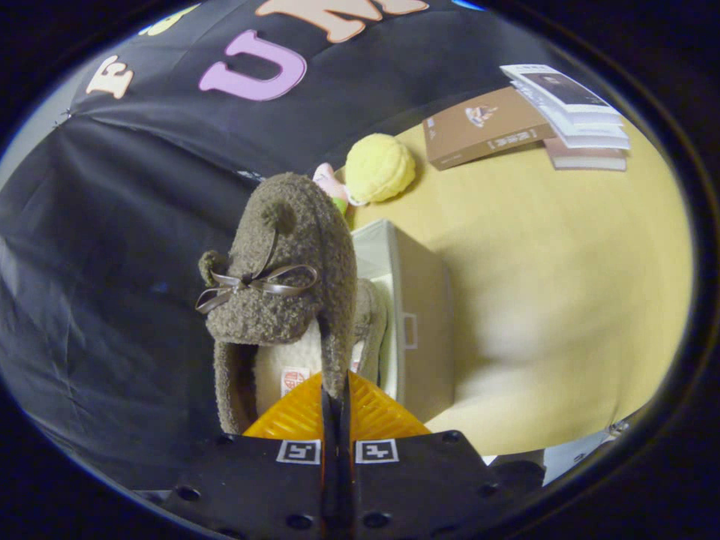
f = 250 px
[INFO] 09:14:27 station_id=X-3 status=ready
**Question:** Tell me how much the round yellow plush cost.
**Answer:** I can't tell its price from the photo.

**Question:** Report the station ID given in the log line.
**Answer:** The station ID is X-3.

**Question:** Is the separation between the open storage box at 424,314 and the camera under 10cm? (yes/no)
**Answer:** no

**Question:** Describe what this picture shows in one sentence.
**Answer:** A gripper holds a fuzzy brown item with a ribbon bow near an open bin on a yellowish table, with a yellow plush, a brown box and some books nearby and large letters on dark fabric behind.

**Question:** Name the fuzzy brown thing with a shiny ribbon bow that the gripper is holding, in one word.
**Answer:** Slipper

**Question:** Tell me how far into the scene the fuzzy brown slipper at 285,277 sits, measured from the camera.
**Answer:** About 11.9cm from the camera.

**Question:** Need to know the nearer one: the small pink toy at 329,182 or the yellow plush ball at 379,168.
**Answer:** I'd say the yellow plush ball.

